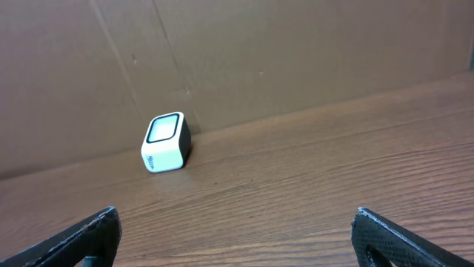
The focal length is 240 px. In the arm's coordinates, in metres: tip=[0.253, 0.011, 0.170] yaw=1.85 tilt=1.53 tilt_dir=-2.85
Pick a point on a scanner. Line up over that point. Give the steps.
Scanner: at (166, 142)
Going straight down, the gripper lands: below the image
Error right in the image ≈ -0.192 m
Error up in the image ≈ 0.382 m
Image right, in the arm's axes = (cos(yaw), sin(yaw)) = (cos(1.85), sin(1.85)) = (-0.276, 0.961)
Image up, in the arm's axes = (-sin(yaw), cos(yaw)) = (-0.961, -0.276)
Move = error right × image right + error up × image up = -0.192 × (-0.276, 0.961) + 0.382 × (-0.961, -0.276) = (-0.314, -0.290) m
New position = tip + move = (0.253, 0.011) + (-0.314, -0.290) = (-0.061, -0.279) m
Distance to move = √((-0.314)² + (-0.290)²) = 0.427 m
Already lined up (within 0.02 m)? 0.427 ≥ 0.02, so no
